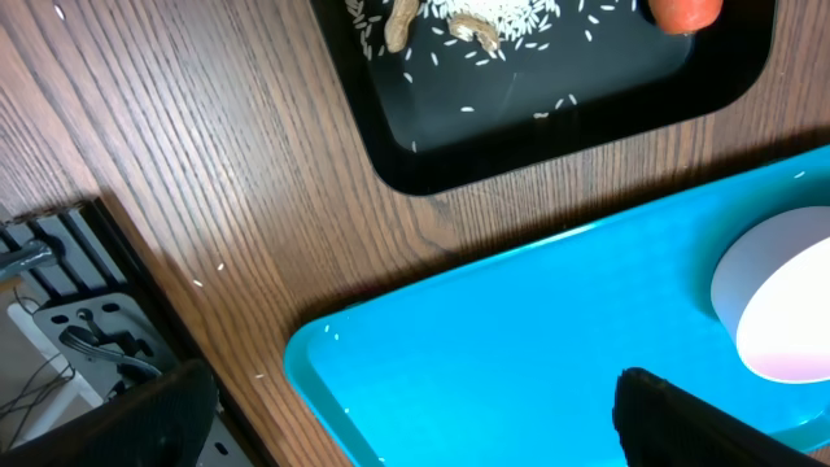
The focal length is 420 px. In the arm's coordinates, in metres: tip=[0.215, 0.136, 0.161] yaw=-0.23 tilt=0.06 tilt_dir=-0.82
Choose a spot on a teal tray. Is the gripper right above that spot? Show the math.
Teal tray: at (457, 374)
Where the gripper would land: (402, 160)
Gap right in the image: about 0.042 m
Gap up in the image: about -0.177 m
Image right, in the arm's axes = (cos(yaw), sin(yaw)) = (cos(-0.23), sin(-0.23)) = (0.974, -0.228)
Image up, in the arm's axes = (-sin(yaw), cos(yaw)) = (0.228, 0.974)
Move = gap right * image right + gap up * image up = 0.042 * (0.974, -0.228) + (-0.177) * (0.228, 0.974) = (0.001, -0.182) m
Goal = tip + move = (0.215, 0.136) + (0.001, -0.182) = (0.216, -0.046) m
Length of the move = sqrt(0.001^2 + (-0.182)^2) = 0.182 m
Lined up (within 0.02 m)? 0.182 >= 0.02, so no
